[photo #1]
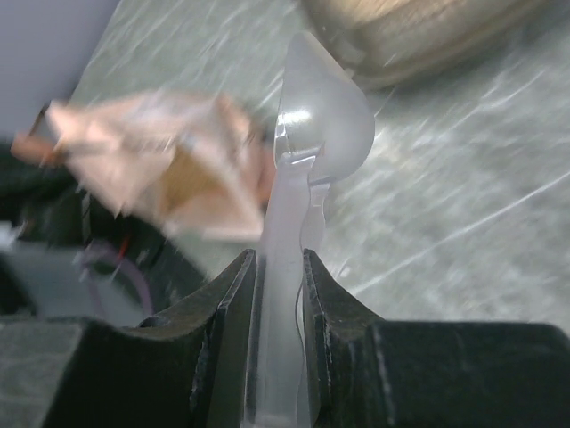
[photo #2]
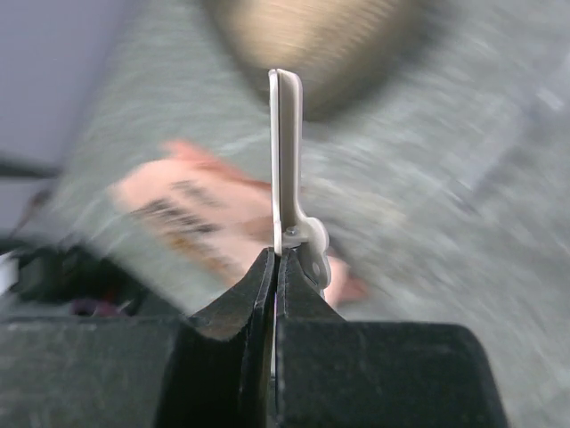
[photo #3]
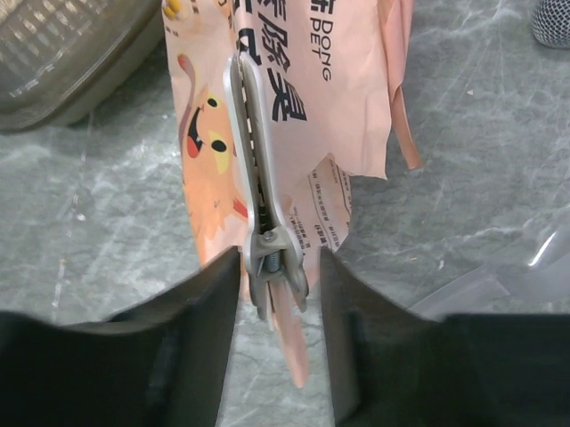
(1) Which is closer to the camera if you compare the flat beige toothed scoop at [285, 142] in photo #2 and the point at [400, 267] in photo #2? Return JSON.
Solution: {"answer": "flat beige toothed scoop at [285, 142] in photo #2"}
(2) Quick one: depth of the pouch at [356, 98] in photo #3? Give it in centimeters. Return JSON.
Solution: {"answer_cm": 20.1}
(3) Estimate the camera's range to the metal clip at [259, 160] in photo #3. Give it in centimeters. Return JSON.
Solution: {"answer_cm": 13.3}
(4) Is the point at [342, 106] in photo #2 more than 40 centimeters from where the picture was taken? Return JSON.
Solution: {"answer": true}
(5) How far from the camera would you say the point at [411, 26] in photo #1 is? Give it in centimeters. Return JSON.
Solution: {"answer_cm": 34.4}
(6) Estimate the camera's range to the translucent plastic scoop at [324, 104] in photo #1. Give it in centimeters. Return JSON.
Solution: {"answer_cm": 16.7}
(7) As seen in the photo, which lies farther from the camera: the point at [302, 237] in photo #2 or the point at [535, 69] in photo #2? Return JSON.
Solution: {"answer": "point at [535, 69] in photo #2"}
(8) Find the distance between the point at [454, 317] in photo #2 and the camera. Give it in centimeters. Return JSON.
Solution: {"answer_cm": 38.9}
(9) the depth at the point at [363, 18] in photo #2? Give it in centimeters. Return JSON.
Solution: {"answer_cm": 42.9}
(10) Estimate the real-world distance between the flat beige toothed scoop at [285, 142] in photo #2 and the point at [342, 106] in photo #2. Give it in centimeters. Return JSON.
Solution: {"answer_cm": 38.8}
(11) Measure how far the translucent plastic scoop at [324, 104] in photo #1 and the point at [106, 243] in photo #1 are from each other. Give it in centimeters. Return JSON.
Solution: {"answer_cm": 49.1}
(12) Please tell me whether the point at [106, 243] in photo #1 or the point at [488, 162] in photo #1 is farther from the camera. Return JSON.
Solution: {"answer": "point at [106, 243] in photo #1"}
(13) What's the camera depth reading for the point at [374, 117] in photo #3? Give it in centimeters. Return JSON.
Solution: {"answer_cm": 20.7}
